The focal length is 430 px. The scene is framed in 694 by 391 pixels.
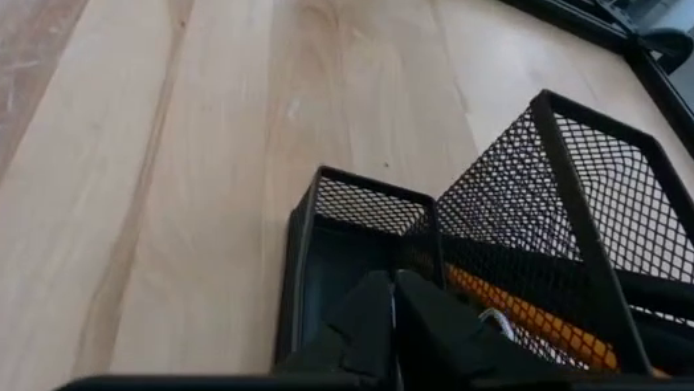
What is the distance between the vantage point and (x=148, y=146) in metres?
0.179

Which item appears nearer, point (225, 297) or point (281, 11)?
point (225, 297)

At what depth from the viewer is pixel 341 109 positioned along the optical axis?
243mm

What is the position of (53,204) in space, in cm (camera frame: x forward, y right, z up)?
(14.9, -10.3, -0.3)

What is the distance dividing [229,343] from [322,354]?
0.316ft

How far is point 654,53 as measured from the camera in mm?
502

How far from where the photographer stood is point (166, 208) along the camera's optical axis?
0.166 meters

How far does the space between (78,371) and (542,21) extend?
502 mm

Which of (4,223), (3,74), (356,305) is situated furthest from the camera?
(3,74)

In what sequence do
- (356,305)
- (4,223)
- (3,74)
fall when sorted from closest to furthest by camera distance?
1. (356,305)
2. (4,223)
3. (3,74)

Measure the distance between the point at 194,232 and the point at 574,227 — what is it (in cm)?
13.1

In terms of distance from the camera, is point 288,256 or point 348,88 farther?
point 348,88

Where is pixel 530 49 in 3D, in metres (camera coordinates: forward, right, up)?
(0.406, 0.173, 0.137)

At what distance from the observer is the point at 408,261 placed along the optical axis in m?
0.182

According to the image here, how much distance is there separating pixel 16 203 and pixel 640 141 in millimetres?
211

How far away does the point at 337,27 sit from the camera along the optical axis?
11.35 inches

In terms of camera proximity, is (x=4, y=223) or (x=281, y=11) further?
(x=281, y=11)

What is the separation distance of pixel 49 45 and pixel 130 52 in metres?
0.032

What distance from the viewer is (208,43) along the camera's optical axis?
228 millimetres

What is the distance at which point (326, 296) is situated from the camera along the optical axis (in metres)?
0.167

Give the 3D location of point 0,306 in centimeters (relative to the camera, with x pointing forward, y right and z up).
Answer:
(12.6, -10.4, -3.4)

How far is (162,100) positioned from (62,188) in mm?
61

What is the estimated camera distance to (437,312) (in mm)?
78
